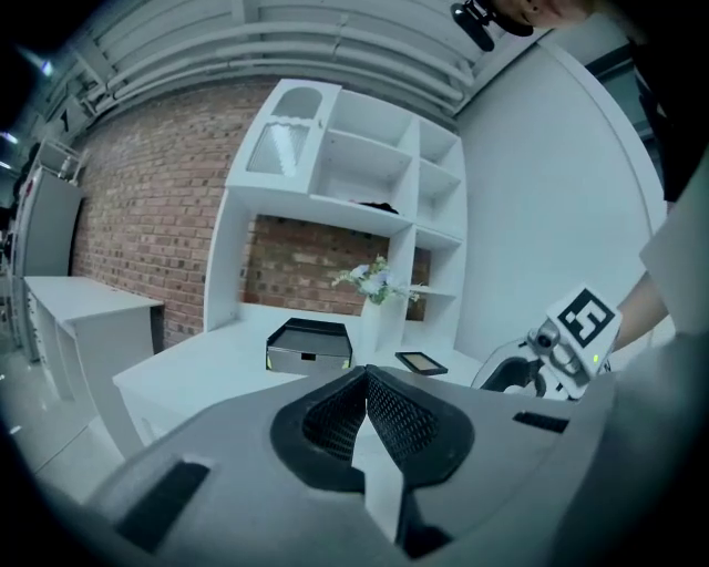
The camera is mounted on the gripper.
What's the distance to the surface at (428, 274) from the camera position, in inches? 37.1 inches.
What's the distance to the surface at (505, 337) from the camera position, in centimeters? 67.1 centimeters.
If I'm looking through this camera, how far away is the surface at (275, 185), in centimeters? 46.7 centimeters.
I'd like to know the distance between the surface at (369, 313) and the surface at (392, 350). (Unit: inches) 7.2 inches.
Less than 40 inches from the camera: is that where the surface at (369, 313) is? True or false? True.
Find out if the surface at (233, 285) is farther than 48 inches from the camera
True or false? False.
